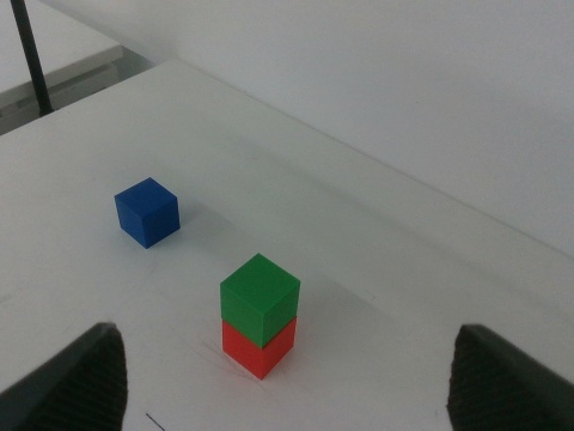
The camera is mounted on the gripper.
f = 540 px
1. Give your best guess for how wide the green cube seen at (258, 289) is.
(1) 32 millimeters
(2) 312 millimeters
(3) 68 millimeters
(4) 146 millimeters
3
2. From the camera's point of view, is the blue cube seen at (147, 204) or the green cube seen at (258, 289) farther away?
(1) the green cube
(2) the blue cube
2
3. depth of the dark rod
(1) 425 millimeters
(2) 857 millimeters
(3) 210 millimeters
2
